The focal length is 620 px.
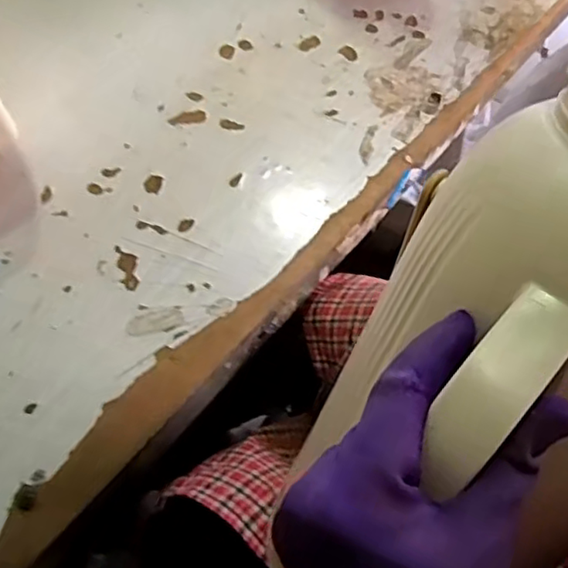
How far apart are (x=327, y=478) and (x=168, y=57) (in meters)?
0.528

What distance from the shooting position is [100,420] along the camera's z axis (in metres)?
0.465

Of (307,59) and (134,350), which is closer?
(134,350)

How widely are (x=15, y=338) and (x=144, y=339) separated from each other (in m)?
0.100

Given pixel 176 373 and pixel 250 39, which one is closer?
pixel 176 373

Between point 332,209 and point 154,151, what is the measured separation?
17.6cm

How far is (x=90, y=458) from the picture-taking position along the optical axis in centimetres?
45.5

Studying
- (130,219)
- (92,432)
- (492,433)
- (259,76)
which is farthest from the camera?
(259,76)

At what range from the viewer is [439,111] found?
558 millimetres

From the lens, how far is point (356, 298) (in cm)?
51.9

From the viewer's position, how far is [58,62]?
62.3 cm

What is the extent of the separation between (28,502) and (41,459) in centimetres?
2.9

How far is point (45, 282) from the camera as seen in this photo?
20.29 inches

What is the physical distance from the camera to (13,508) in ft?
1.443

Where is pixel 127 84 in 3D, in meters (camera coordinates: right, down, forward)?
(-0.153, -0.196, 0.609)

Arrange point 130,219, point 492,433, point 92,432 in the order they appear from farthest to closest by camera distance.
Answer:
1. point 130,219
2. point 92,432
3. point 492,433

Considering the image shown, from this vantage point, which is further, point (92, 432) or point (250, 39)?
point (250, 39)

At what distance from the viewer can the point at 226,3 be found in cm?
65.1

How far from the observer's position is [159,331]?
1.604 ft

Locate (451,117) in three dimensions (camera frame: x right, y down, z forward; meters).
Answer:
(0.157, -0.156, 0.560)

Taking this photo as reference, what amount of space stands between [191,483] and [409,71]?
1.376 ft

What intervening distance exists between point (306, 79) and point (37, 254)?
293mm

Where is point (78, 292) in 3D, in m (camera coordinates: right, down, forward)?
(-0.164, 0.006, 0.509)
